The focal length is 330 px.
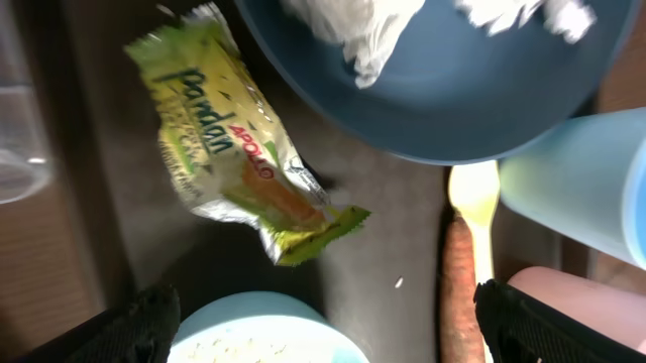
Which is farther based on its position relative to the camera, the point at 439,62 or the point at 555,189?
the point at 439,62

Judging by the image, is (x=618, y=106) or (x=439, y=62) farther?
(x=618, y=106)

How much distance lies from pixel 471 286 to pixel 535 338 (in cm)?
13.4

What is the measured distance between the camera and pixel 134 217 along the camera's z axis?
156 millimetres

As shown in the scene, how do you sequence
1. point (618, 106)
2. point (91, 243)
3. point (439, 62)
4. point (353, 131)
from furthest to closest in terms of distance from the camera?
point (618, 106) → point (439, 62) → point (91, 243) → point (353, 131)

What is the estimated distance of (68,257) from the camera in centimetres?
15.3

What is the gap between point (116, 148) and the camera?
0.15 m

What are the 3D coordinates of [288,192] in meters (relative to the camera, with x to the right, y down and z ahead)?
(-0.019, 0.005, 0.164)

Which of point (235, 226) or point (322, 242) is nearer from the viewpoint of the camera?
point (322, 242)

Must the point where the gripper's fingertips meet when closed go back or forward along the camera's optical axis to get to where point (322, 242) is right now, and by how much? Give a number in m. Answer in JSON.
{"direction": "forward", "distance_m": 0.046}

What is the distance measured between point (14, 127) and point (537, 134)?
23.1 cm

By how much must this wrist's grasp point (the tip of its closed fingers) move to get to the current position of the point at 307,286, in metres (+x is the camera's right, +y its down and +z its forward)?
(-0.009, 0.026, 0.091)

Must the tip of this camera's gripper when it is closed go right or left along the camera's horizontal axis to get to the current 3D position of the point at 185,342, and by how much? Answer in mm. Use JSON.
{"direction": "left", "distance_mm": 54}

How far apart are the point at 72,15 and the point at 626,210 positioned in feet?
0.79

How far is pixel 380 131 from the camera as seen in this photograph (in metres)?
0.15

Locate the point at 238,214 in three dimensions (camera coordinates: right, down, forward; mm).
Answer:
(-37, 14, 140)

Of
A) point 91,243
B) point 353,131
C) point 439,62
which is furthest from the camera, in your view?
point 439,62

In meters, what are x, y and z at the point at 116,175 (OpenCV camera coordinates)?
(-0.097, -0.003, 0.151)

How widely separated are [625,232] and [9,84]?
0.26m

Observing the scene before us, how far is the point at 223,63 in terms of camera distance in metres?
0.14

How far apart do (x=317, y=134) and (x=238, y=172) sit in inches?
1.81

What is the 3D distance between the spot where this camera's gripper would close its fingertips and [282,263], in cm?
3.8

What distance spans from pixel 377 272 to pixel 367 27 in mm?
135

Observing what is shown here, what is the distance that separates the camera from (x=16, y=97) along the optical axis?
0.14 metres

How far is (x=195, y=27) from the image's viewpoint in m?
0.14

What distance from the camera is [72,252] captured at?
153 mm

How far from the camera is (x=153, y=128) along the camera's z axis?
0.500ft
